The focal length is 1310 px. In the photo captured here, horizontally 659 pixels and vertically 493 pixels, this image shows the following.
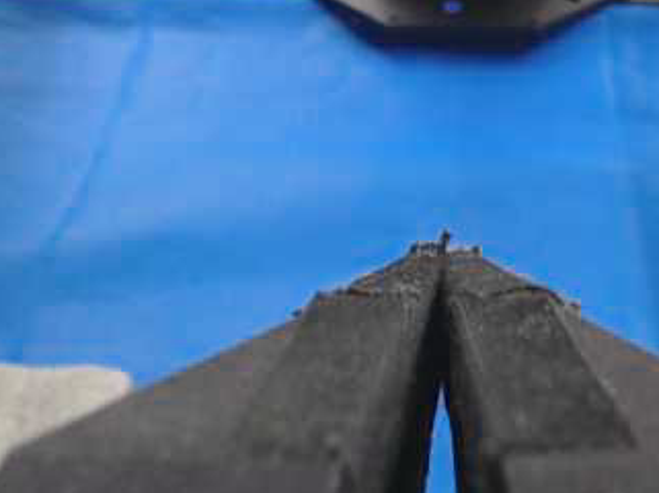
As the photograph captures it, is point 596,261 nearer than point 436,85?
Yes

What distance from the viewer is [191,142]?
0.67m

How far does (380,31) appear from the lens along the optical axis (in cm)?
74.1

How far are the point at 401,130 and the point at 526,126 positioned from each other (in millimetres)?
65

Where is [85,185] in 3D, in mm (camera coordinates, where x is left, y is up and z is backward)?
(117, 29, -637)

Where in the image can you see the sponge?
[31,415]

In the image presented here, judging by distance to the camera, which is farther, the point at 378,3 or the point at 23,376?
the point at 378,3

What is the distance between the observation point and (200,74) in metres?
0.72

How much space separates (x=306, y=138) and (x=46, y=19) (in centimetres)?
20.8

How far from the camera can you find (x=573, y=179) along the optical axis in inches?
24.82

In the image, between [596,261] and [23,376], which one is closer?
[23,376]

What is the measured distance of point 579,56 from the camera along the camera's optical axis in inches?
28.78

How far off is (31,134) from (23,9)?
14.9cm

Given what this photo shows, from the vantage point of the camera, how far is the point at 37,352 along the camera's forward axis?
0.12 m

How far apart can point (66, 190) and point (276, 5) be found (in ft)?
0.71

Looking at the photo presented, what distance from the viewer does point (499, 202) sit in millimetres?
616

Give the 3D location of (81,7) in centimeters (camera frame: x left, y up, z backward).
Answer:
(14.8, 14.3, -79.2)

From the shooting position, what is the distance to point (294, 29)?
0.76 m
